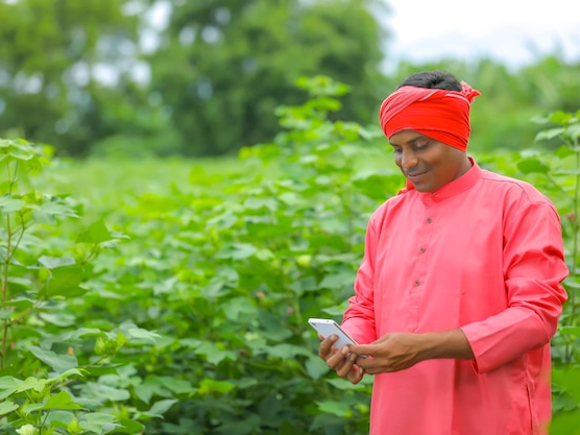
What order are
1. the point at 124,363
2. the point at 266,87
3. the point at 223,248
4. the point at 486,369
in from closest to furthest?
the point at 486,369 → the point at 124,363 → the point at 223,248 → the point at 266,87

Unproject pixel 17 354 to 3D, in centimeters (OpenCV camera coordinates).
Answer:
(-91, 45, 300)

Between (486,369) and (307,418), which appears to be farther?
(307,418)

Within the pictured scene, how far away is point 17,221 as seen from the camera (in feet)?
9.52

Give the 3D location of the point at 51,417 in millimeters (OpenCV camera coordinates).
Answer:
(-671, 564, 2533)

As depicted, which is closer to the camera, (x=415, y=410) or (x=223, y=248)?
(x=415, y=410)

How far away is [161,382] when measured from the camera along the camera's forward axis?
3.27 meters

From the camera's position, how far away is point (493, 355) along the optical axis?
79.1 inches

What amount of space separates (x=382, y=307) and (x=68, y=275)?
1.08m

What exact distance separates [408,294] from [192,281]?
61.8 inches

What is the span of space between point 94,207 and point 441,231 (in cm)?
448

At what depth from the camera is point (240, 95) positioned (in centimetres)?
4167

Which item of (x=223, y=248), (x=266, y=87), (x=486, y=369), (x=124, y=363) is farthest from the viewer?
(x=266, y=87)

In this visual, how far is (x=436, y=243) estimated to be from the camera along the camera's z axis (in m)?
2.20

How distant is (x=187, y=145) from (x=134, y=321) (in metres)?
41.2

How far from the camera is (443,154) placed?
2215mm

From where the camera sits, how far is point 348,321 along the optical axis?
2.39 meters

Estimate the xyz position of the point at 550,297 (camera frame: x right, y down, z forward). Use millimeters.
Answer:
(592, 183, 2040)

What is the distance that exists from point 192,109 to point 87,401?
4196 cm

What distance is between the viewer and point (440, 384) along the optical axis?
2156 mm

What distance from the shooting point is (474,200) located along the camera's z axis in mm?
2206

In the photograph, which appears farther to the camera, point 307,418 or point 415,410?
point 307,418

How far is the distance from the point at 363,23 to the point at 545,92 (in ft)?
85.6
